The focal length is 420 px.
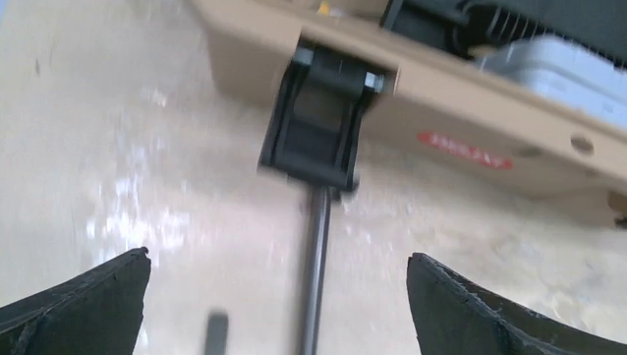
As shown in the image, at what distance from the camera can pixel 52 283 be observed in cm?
30.7

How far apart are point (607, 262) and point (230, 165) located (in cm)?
37.6

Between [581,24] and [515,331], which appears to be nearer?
[515,331]

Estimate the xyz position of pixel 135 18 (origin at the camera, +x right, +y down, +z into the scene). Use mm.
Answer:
(-150, -133, 351)

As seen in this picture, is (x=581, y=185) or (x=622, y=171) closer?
(x=622, y=171)

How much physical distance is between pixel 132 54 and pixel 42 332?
31.2 centimetres

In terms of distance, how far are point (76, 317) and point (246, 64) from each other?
20.5cm

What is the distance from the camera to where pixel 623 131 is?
0.732 ft

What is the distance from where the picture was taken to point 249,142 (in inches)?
14.06

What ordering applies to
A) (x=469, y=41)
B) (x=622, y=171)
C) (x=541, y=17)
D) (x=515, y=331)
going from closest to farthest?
(x=515, y=331) → (x=622, y=171) → (x=469, y=41) → (x=541, y=17)

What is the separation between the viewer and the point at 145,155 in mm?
337

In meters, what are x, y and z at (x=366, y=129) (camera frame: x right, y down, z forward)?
(0.042, -0.039, 0.343)

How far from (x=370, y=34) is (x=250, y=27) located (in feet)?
0.18

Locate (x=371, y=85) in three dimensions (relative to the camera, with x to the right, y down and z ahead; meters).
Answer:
(0.029, -0.046, 0.215)

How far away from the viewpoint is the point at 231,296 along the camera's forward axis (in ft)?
1.10

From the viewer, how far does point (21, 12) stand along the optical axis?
332 mm

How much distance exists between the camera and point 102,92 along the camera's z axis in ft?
1.11

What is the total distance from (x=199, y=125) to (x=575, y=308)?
0.39m

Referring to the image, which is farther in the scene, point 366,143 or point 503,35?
point 366,143

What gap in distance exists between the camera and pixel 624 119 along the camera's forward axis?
25.3cm

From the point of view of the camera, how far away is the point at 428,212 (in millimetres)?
383

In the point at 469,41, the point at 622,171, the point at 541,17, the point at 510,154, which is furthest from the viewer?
the point at 541,17

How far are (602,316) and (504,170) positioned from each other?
0.20 meters
